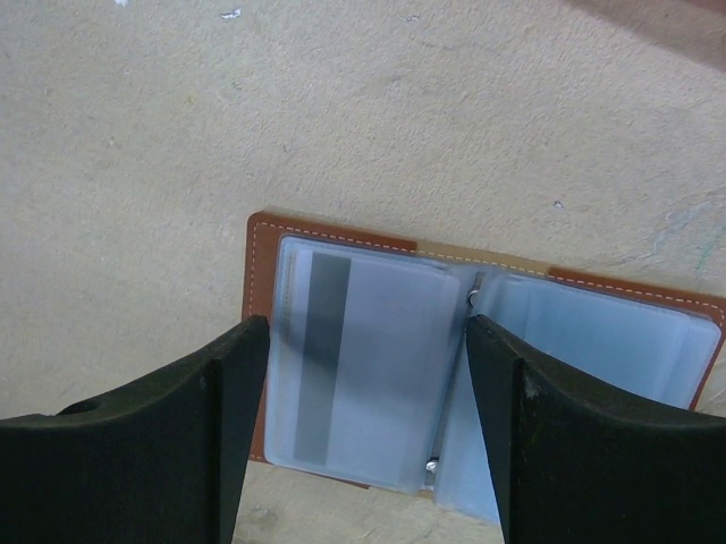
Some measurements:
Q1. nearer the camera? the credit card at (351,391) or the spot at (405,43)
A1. spot at (405,43)

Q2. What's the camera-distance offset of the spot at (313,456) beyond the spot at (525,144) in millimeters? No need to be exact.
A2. 40

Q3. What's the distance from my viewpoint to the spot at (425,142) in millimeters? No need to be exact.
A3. 140

